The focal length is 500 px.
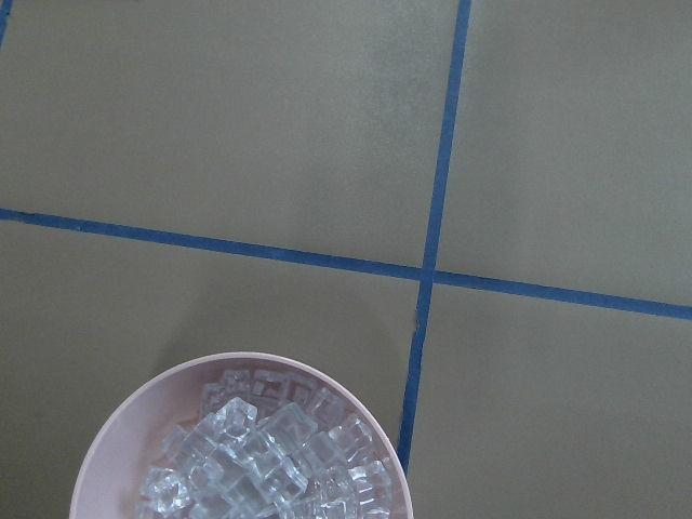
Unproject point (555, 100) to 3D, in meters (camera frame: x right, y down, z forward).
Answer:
(0.170, -0.129, 0.409)

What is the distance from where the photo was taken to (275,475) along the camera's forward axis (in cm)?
32.7

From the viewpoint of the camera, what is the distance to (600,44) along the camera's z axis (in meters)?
0.413

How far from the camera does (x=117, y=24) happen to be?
438 millimetres

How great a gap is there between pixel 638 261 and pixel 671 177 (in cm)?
7.3

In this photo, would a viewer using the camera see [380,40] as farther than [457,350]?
Yes

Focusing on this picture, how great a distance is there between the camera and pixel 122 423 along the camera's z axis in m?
0.308

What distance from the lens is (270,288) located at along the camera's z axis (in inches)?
15.81

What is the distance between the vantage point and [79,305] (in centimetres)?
40.8

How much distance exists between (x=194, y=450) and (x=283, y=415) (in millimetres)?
65

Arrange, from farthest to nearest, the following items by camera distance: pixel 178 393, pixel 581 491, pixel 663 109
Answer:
pixel 663 109, pixel 581 491, pixel 178 393

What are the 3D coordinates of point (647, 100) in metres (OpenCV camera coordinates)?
(0.244, -0.128, 0.406)

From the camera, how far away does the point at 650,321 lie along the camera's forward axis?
384 millimetres

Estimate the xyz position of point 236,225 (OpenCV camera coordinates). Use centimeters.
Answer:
(-9.1, -2.7, 41.0)

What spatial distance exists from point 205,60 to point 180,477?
0.331 meters

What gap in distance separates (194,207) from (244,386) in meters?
0.159

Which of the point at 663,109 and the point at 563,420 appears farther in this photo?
the point at 663,109

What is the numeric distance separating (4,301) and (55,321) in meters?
0.048

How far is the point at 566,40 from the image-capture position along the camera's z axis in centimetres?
41.5

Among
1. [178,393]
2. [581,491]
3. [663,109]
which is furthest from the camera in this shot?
[663,109]

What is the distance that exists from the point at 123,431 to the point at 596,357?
0.340m

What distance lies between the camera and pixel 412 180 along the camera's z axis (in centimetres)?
40.7

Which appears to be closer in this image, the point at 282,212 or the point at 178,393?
the point at 178,393
